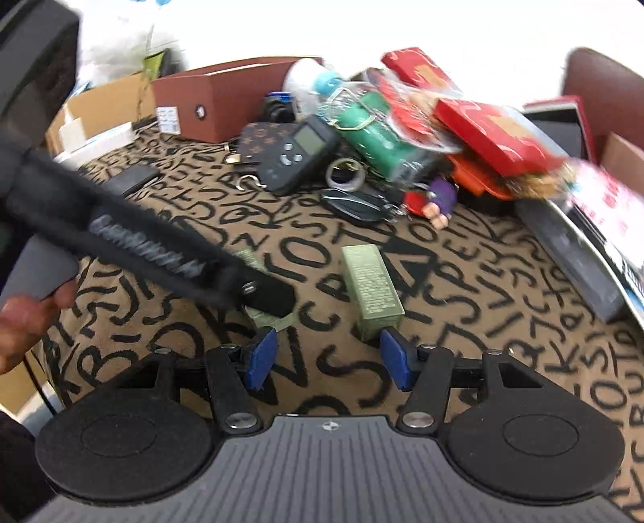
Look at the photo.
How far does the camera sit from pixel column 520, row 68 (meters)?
0.339 m
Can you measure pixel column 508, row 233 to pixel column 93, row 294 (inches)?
14.2 in
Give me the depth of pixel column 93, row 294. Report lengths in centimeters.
17.5 cm
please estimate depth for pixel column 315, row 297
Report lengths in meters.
0.187 m
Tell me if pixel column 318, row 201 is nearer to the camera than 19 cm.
no
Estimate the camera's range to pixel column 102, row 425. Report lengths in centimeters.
4.3 cm
